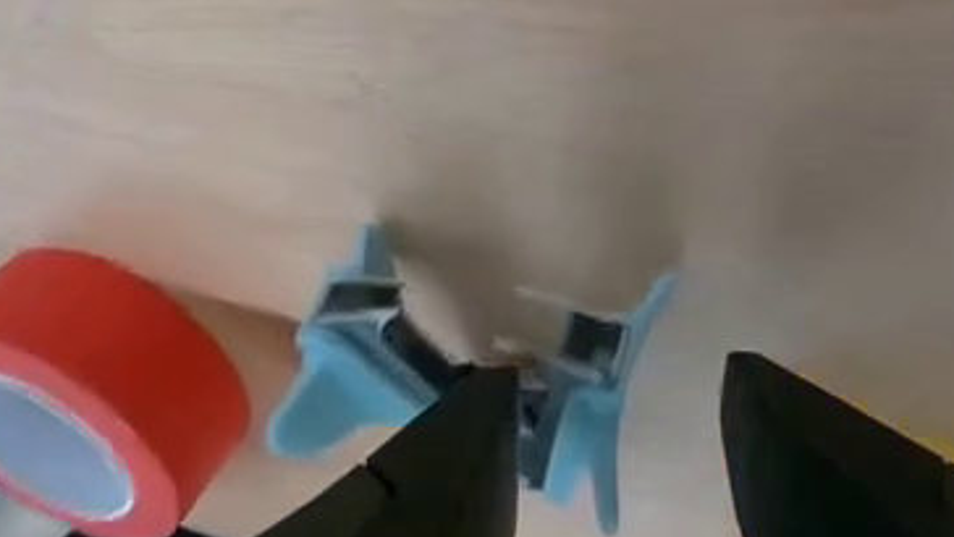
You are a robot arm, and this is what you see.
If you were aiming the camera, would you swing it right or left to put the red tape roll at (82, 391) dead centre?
left
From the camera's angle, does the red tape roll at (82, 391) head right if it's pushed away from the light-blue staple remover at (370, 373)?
no
